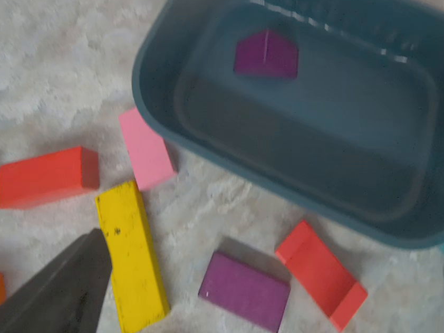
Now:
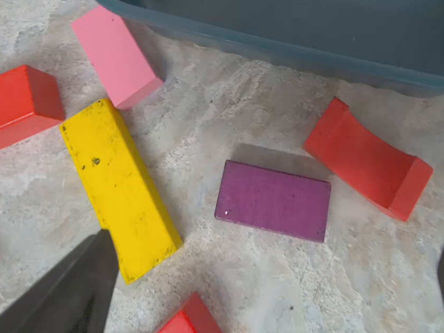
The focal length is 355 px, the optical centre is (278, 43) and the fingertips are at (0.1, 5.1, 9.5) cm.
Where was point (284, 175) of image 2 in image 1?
[256, 272]
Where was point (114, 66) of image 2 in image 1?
[143, 156]
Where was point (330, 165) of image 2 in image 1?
[292, 271]
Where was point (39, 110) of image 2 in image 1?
[83, 182]
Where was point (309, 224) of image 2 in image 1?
[269, 317]
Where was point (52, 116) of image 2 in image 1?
[91, 187]
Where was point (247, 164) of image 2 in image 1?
[229, 257]
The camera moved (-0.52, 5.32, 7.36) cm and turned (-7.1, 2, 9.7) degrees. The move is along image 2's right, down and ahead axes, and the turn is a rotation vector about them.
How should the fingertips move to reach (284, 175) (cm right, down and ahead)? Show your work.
Same point in image 1: (256, 272)
Lens distortion: small, but non-square pixels can throw off triangulation
Estimated depth ≈ 19.6 cm
Right of the camera ≈ 0.3 cm
Down from the camera ≈ 6.8 cm
Offset = (right, down, depth) - fingertips = (0.3, 6.8, 19.6) - (0.1, 5.1, 9.5) = (0.2, 1.7, 10.1) cm
Would closing now pinch that exact spot? no
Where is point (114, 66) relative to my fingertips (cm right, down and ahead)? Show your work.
Same point in image 1: (143, 156)
Lens distortion: small, but non-square pixels can throw off triangulation
Estimated depth ≈ 21.4 cm
Right of the camera = (x - centre x) · depth / focal length = (114 - 278) · 21.4 / 355 = -9.9 cm
Down from the camera = (y - centre y) · depth / focal length = (66 - 43) · 21.4 / 355 = 1.4 cm
Offset = (right, down, depth) - fingertips = (-9.9, 1.4, 21.4) - (0.1, 5.1, 9.5) = (-10.0, -3.7, 11.9) cm
Would closing now pinch that exact spot? no
